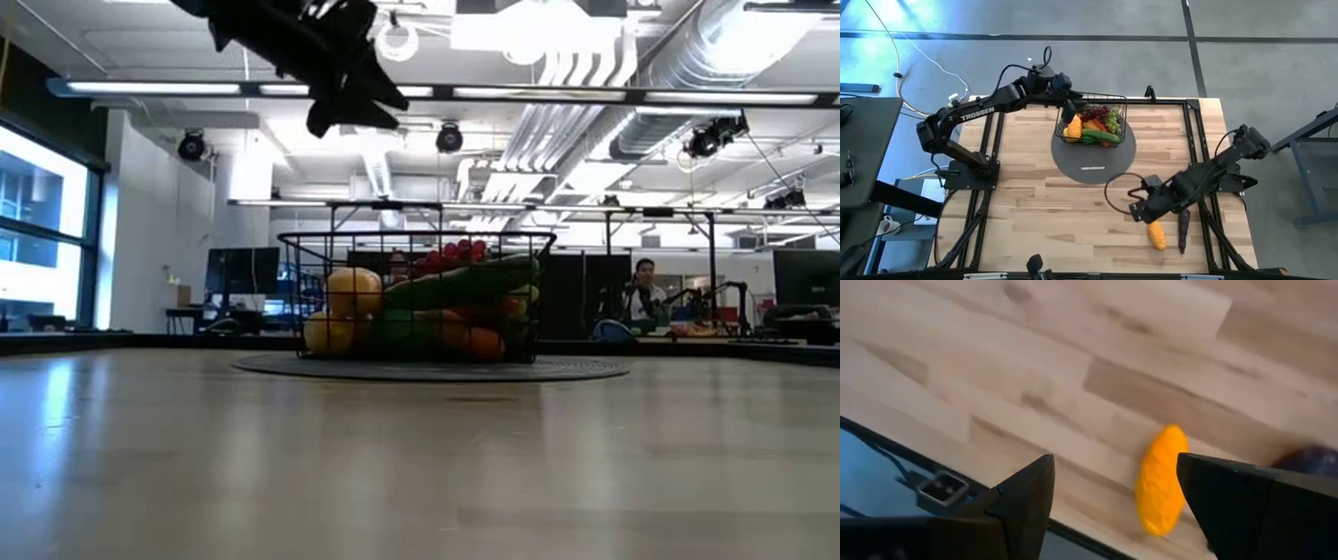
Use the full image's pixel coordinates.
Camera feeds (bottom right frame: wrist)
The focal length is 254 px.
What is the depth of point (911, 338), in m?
0.306
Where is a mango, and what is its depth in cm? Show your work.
Location: (1161, 480)
Opposite edges: (1158, 536), (1163, 428)
Apparent size = sqrt((1163 - 1158)^2 + (536 - 428)^2) = 108 px
Physical size: about 10.7 cm
Depth = focal length * physical size / apparent size = 254 * 10.7 / 108 = 25.2 cm
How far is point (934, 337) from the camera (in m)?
0.299
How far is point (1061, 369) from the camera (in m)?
0.277
